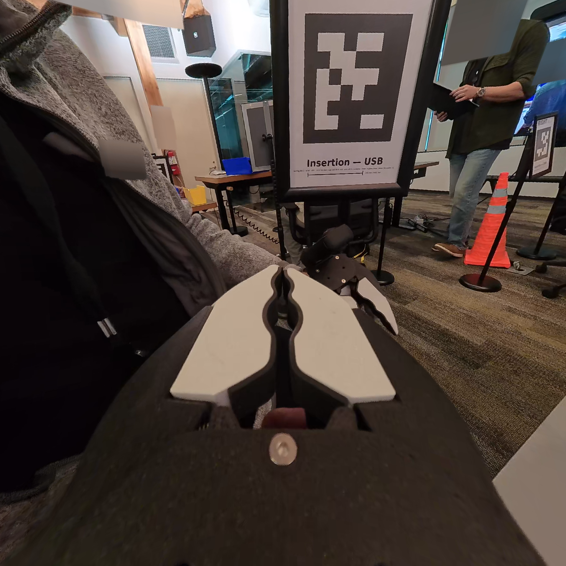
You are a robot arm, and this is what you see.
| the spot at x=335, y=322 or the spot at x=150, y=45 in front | spot at x=335, y=322 |
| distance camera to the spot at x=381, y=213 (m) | 3.39 |
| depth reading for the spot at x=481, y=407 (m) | 0.97 |
